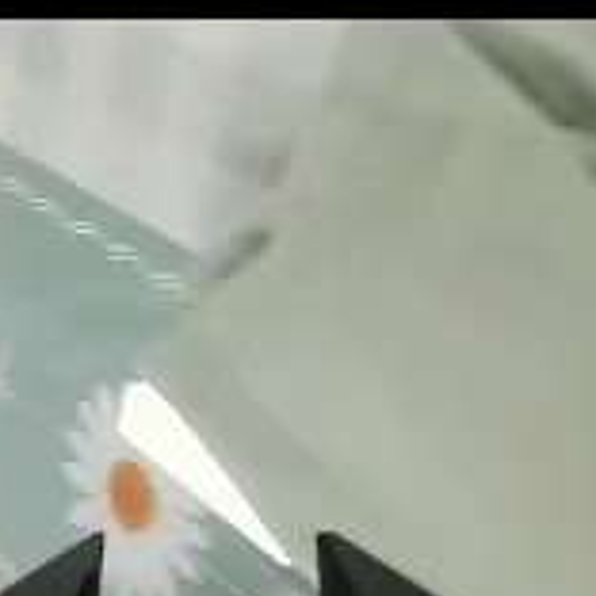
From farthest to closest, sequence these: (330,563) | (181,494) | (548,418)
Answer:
(181,494) → (548,418) → (330,563)

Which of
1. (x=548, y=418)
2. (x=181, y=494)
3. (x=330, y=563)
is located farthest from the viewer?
(x=181, y=494)

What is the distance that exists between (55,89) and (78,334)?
126 millimetres

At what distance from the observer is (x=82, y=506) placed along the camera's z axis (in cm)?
48.0

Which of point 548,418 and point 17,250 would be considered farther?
point 17,250

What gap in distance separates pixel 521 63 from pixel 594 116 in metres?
0.030

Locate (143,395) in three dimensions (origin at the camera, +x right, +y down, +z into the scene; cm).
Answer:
(-7.7, 4.9, 43.3)

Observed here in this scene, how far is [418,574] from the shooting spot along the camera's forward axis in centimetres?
33.6

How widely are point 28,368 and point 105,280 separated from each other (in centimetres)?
9.4

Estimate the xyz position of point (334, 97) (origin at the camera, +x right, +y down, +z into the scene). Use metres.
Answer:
(0.013, -0.074, 0.339)

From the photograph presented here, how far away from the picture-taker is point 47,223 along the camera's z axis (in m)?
0.469

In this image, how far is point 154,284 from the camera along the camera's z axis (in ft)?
1.371

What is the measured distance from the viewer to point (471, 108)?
0.306m

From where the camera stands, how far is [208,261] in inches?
15.46

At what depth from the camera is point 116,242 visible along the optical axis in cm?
43.3

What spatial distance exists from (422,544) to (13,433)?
28.8cm

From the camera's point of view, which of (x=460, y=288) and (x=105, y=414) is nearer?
(x=460, y=288)

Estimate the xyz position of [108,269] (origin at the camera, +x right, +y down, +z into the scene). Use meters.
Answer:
(-0.096, -0.015, 0.440)

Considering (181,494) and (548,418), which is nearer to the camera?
(548,418)

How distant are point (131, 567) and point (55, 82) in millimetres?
258

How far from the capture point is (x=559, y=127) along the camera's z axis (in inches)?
11.38

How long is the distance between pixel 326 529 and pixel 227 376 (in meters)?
0.081

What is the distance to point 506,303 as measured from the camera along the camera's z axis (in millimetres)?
305
